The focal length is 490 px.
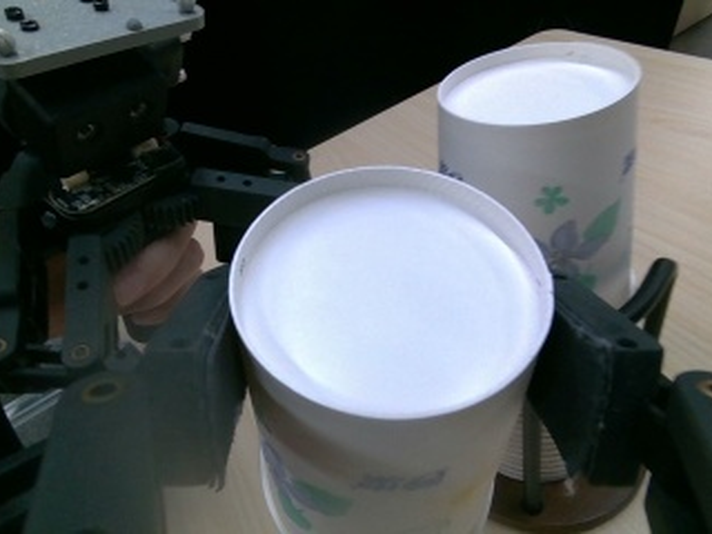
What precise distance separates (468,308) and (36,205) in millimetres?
144

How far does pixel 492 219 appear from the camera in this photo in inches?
3.44

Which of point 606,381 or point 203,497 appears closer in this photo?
point 606,381

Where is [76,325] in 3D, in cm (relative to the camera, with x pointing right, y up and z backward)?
(-7.6, -1.6, -12.9)

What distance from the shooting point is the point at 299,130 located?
121.9 cm

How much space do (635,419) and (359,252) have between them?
0.050 metres

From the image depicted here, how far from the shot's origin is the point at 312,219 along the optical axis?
8.8cm

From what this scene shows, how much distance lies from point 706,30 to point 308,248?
91.06 inches

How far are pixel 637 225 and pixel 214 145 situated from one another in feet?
0.962

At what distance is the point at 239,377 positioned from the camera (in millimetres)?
82

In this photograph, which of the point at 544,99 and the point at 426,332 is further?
the point at 544,99

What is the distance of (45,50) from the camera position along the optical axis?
117 mm

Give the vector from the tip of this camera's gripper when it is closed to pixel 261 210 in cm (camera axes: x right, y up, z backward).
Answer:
(-4.0, 2.8, -6.7)

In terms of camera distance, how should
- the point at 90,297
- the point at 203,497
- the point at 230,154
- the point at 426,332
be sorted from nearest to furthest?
1. the point at 426,332
2. the point at 90,297
3. the point at 230,154
4. the point at 203,497

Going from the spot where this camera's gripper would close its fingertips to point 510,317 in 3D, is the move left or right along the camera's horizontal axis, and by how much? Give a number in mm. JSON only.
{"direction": "right", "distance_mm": 20}

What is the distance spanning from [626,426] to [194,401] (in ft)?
0.209

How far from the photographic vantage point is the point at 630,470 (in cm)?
7.6

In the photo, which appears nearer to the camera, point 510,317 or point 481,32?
point 510,317

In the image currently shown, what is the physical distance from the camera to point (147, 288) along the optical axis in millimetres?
175

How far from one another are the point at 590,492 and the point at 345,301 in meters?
0.199

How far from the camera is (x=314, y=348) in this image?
0.075 m

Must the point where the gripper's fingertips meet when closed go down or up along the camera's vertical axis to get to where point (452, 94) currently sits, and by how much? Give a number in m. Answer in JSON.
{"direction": "up", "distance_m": 0.059}

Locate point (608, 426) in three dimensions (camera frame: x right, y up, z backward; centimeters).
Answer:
(3.8, -2.4, -7.4)

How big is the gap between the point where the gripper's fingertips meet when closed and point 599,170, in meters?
0.070

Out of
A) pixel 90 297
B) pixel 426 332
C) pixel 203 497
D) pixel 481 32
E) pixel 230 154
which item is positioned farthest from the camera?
pixel 481 32

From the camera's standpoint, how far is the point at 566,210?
135 mm

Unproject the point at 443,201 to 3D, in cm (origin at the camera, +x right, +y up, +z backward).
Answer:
(1.6, 1.2, -9.1)
